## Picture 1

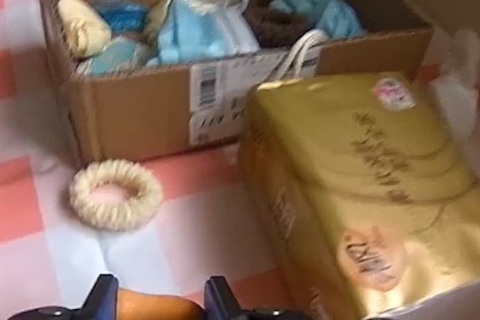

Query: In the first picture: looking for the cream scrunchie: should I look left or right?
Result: left
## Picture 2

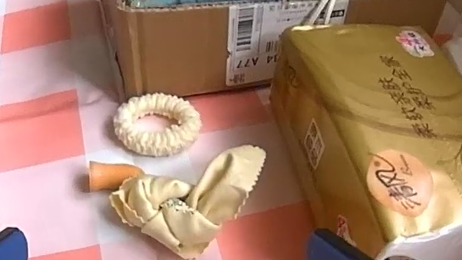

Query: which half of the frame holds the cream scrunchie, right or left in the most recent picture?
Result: left
